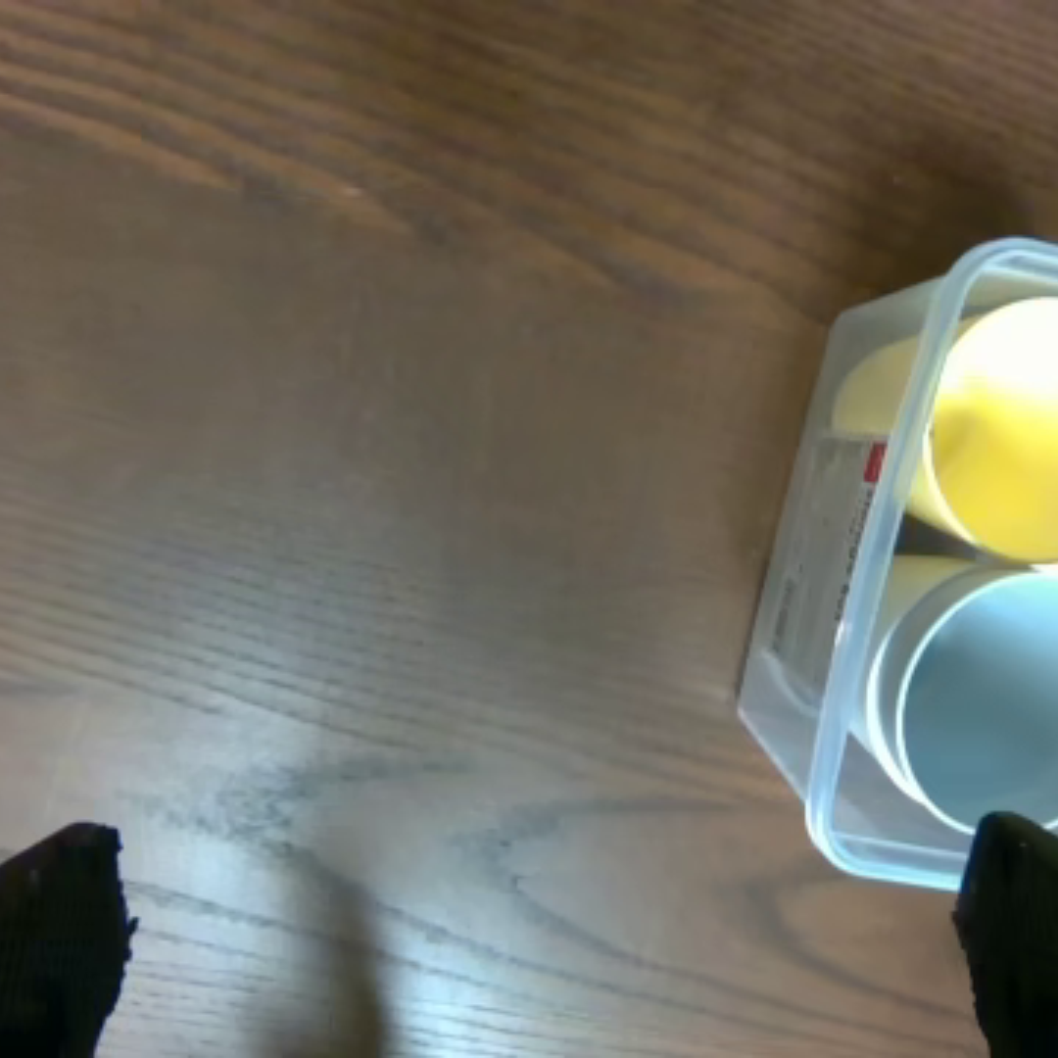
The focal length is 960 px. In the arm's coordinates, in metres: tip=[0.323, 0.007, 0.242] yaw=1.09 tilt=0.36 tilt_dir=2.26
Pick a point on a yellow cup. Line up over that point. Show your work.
Yellow cup: at (1041, 451)
Going straight down, the gripper lands at: (416, 538)
Error right in the image ≈ 0.201 m
Error up in the image ≈ 0.035 m
Image right, in the arm's axes = (cos(yaw), sin(yaw)) = (cos(1.09), sin(1.09)) = (0.462, 0.887)
Image up, in the arm's axes = (-sin(yaw), cos(yaw)) = (-0.887, 0.462)
Move = error right × image right + error up × image up = 0.201 × (0.462, 0.887) + 0.035 × (-0.887, 0.462) = (0.062, 0.194) m
Goal = tip + move = (0.323, 0.007) + (0.062, 0.194) = (0.385, 0.201) m
Distance to move = √(0.062² + 0.194²) = 0.204 m
Already lined up (within 0.02 m)? 0.204 ≥ 0.02, so no
